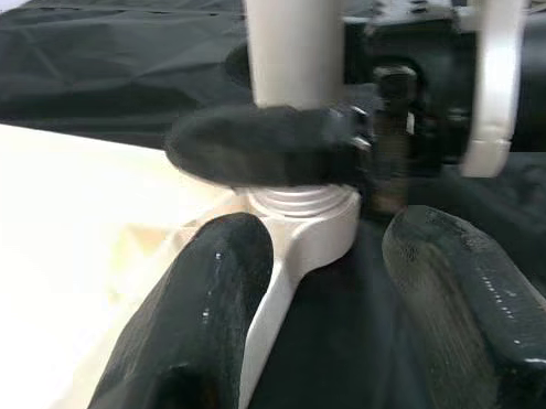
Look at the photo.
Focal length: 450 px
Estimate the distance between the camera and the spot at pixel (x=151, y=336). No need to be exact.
Approximately 6 centimetres
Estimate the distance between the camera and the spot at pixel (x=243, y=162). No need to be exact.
Approximately 16 centimetres
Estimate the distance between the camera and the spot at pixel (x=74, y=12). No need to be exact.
Approximately 60 centimetres
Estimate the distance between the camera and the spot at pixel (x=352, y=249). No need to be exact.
Approximately 26 centimetres
